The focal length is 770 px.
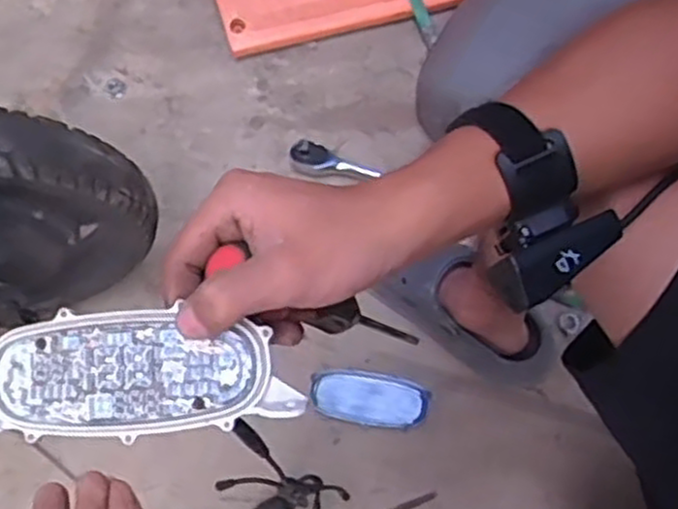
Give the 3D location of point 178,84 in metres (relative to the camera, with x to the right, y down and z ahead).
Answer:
(-0.211, -0.225, 1.022)

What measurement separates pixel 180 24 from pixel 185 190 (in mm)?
249

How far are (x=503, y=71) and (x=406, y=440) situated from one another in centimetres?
43.6

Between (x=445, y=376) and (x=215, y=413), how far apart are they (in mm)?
566

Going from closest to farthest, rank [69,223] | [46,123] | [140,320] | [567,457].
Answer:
[140,320] → [46,123] → [69,223] → [567,457]

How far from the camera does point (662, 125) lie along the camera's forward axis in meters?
0.39

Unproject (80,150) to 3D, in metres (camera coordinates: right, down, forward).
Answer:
(-0.214, -0.086, 0.643)

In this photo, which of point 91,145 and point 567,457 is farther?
point 567,457

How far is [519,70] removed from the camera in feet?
3.00

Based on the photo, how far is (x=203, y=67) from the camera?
1027mm

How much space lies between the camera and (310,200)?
0.34 m

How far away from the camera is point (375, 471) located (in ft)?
2.69

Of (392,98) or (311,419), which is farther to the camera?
(392,98)

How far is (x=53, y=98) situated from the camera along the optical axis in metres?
1.01

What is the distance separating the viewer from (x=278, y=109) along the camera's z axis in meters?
1.01

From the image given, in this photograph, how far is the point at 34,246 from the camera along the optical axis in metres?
0.72

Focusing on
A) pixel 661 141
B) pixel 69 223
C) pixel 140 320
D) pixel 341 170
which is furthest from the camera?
pixel 341 170

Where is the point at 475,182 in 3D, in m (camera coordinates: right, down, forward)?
(0.065, -0.034, 0.365)

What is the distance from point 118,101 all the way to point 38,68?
0.406 ft

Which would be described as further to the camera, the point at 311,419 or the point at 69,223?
the point at 311,419

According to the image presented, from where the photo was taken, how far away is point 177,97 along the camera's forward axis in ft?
3.33

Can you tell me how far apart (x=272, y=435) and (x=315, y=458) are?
53mm

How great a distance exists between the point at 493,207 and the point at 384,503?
20.53 inches
